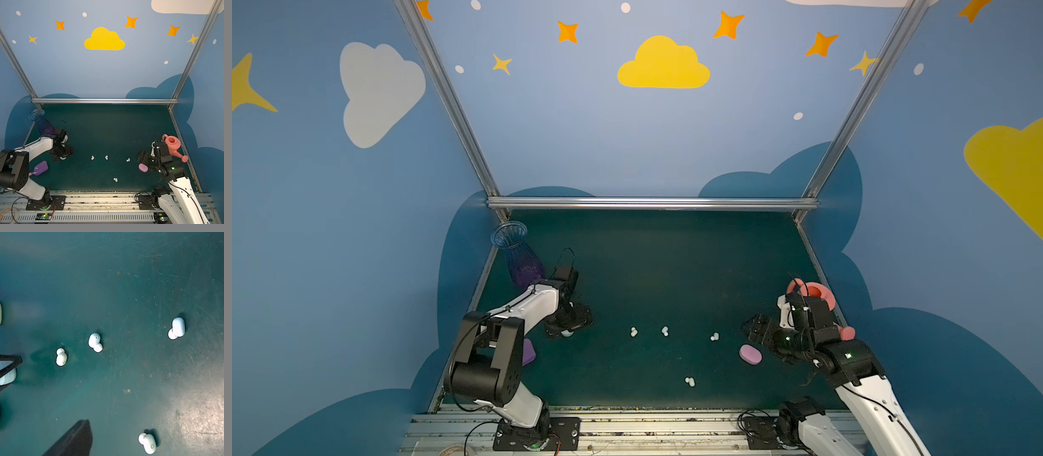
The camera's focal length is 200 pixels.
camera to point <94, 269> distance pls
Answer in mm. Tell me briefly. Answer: Along the camera's viewing axis, point <94, 269> is 337 millimeters out.
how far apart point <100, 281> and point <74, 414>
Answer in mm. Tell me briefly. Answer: Taking depth into account, point <100, 281> and point <74, 414> are 221 millimeters apart.
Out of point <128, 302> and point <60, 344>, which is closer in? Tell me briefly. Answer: Checking point <128, 302> against point <60, 344>, the one with less depth is point <128, 302>.
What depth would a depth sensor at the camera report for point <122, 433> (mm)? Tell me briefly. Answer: Relative to the camera, point <122, 433> sits at a depth of 332 millimeters.
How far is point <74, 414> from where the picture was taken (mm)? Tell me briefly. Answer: From the viewpoint of this photo, point <74, 414> is 410 millimeters away.
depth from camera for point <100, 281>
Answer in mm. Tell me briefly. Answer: Looking through the camera, point <100, 281> is about 331 millimeters away.
